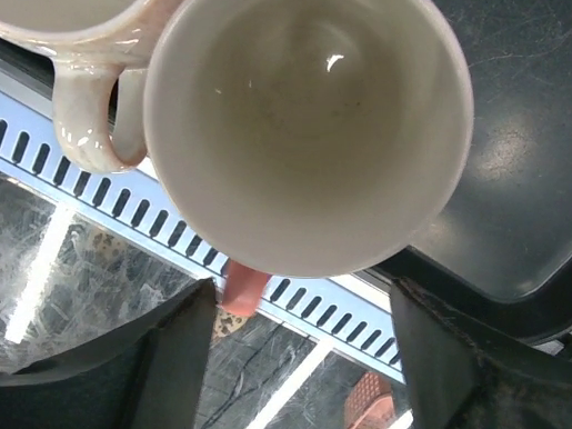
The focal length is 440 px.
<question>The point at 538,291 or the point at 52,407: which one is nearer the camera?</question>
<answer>I'd say the point at 52,407.</answer>
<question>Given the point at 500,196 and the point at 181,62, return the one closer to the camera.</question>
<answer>It looks like the point at 181,62 is nearer.</answer>
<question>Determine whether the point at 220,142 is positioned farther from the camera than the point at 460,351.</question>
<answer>Yes</answer>
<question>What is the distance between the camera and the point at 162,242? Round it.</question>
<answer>I'd estimate 24 centimetres.</answer>
